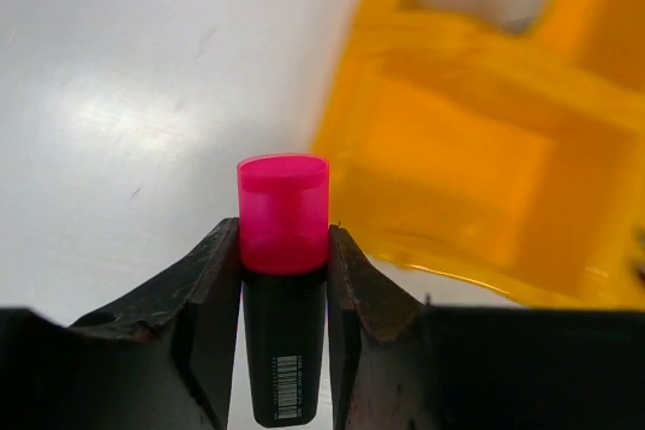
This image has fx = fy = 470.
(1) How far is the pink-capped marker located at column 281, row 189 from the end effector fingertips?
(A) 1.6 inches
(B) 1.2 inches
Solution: B
